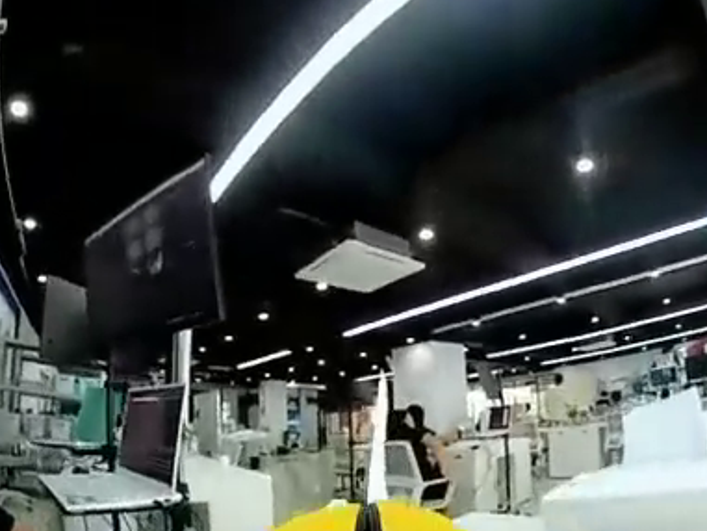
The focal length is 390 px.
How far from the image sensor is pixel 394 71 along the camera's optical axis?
216.2cm

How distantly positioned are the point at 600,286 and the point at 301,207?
3.957 meters

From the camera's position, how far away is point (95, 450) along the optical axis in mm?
1190

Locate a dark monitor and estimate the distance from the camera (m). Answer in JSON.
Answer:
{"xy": [151, 257], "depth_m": 0.843}

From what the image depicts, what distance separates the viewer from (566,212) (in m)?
3.324

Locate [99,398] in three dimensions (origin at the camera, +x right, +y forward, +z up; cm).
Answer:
(-106.3, 130.1, -50.3)

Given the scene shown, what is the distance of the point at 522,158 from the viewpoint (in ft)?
9.153

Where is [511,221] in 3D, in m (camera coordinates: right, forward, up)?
(1.499, 3.533, 0.455)

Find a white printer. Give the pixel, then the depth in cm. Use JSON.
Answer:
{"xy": [652, 507], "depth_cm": 40.5}

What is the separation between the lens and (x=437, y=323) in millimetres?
5419

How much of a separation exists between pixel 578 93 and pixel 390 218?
1959 mm

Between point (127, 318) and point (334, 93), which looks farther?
point (334, 93)

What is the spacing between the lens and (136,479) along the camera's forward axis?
70.1 centimetres

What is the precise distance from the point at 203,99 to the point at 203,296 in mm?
2006

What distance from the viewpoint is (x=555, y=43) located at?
73.08 inches

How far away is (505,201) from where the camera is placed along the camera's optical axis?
3.268m

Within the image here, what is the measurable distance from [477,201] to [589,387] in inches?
140.54

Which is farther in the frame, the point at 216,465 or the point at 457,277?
the point at 457,277

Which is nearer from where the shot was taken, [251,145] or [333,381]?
[251,145]
